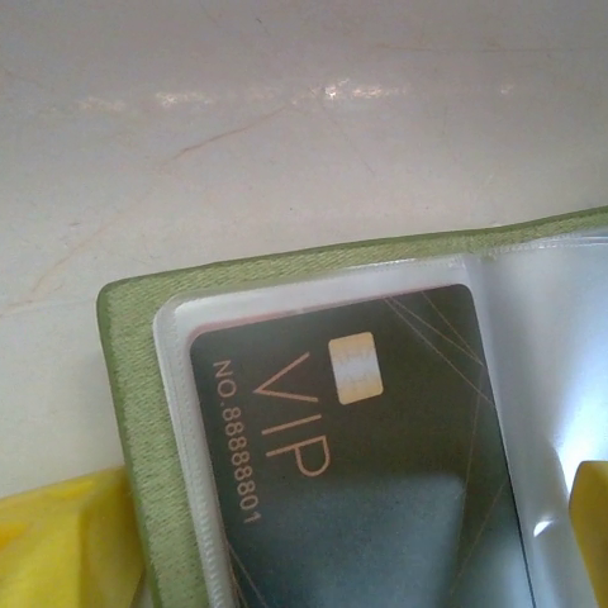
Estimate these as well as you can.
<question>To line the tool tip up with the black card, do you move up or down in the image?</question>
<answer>up</answer>
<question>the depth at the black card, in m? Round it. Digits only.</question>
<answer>0.08</answer>
